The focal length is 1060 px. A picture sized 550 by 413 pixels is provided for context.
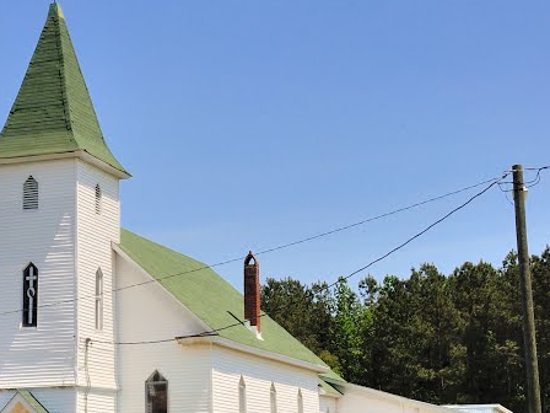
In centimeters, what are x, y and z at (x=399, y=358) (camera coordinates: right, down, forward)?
(805, 986, 6916)

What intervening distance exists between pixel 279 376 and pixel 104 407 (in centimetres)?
856

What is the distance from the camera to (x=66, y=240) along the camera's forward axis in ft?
104

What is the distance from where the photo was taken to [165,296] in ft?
109

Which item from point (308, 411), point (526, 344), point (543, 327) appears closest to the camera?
point (526, 344)

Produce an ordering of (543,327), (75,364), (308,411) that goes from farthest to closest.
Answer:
(543,327)
(308,411)
(75,364)

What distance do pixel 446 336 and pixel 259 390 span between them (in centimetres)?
3573

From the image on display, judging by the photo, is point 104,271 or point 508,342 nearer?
point 104,271

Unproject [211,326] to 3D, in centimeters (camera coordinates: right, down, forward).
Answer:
(-205, 388, 3409)

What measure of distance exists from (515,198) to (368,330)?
5751 cm

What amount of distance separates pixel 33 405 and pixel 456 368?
42.9m

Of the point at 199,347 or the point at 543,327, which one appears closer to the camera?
the point at 199,347

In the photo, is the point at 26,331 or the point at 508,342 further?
the point at 508,342

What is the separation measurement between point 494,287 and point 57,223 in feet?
146

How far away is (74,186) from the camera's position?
31963 mm

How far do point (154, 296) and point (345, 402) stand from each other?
13859mm

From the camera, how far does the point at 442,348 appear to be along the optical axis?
7070 cm

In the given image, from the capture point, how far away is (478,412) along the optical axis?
4462 cm

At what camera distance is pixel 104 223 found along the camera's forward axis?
33.9 m

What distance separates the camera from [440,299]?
71.1 m

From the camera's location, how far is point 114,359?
110ft

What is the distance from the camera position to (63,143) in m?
32.1

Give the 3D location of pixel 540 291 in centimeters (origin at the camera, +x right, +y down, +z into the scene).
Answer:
(1677, 543, 6821)
